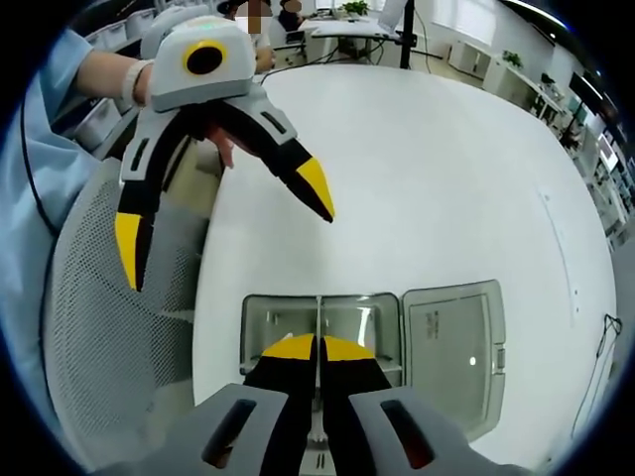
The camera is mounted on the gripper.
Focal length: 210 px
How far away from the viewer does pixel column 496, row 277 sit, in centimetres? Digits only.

17.6

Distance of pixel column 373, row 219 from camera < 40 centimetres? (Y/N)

Y.

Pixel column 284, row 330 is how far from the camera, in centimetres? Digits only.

17.6

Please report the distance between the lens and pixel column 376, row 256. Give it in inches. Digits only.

7.9

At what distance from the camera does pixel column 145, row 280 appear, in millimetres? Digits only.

167

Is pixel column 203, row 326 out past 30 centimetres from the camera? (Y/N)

N.

